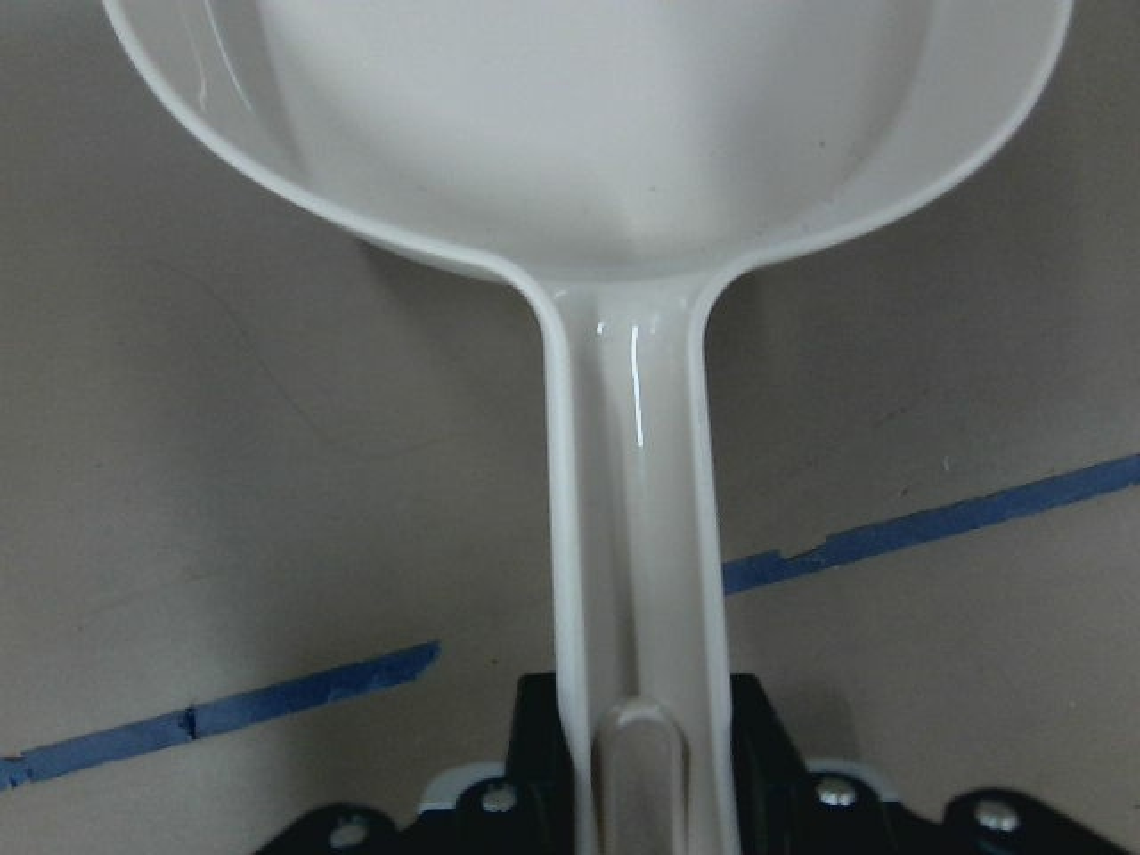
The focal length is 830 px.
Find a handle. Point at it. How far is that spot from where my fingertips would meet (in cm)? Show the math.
Where the fingertips would meet: at (638, 726), depth ≈ 16.0 cm
Handle: at (638, 595), depth ≈ 15.0 cm
Ahead = object depth - fingertip depth = 15.0 - 16.0 = -1.0 cm
Right of the fingertips ≈ -0.1 cm
Down from the fingertips ≈ -2.7 cm
Distance = √(ahead² + right² + down²) = √((-1.0)² + (-0.1)² + (-2.7)²) = 2.9 cm
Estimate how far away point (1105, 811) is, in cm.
27.1
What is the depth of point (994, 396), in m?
0.27
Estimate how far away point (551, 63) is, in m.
0.24
